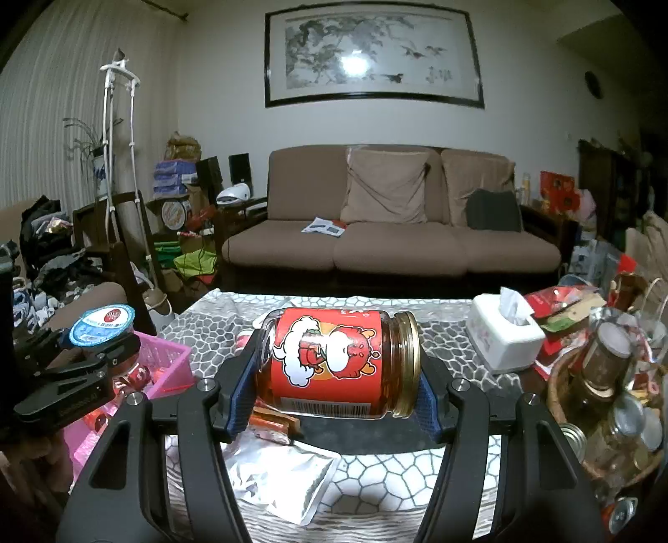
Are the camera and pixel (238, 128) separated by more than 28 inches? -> Yes.
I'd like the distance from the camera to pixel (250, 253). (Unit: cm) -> Approximately 127.0 centimeters.
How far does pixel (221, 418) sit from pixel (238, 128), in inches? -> Roughly 87.0 inches in a straight line.
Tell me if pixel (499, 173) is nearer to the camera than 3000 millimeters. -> Yes.
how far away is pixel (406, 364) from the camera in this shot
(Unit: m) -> Around 0.089 meters.
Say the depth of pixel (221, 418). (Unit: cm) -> The depth is 6.5 centimeters.
